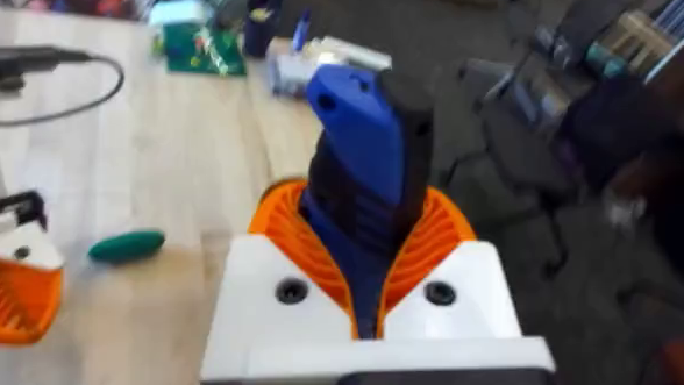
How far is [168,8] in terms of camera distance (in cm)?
108.6

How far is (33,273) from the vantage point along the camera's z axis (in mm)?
366

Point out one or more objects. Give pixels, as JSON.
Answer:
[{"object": "blue screwdriver", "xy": [361, 171]}]

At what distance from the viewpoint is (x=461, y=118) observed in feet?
8.65

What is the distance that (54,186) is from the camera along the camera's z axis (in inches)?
24.15

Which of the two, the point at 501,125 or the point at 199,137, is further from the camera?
the point at 501,125

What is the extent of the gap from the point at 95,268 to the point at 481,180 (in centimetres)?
195.8

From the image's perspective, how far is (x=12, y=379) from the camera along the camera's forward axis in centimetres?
46.1

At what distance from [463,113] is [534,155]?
1.14m

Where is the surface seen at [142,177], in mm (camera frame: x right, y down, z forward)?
(-310, -24, 671)

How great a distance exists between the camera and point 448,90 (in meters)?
2.82

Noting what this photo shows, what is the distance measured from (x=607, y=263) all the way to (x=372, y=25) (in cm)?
216.0

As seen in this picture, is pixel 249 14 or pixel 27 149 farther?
pixel 249 14

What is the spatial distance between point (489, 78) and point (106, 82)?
2770 mm

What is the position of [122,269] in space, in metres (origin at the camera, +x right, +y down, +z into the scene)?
(-0.289, 0.101, 0.572)

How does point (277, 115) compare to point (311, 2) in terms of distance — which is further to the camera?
point (311, 2)

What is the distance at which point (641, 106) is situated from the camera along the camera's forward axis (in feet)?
5.37

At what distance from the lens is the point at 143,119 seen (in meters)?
0.75
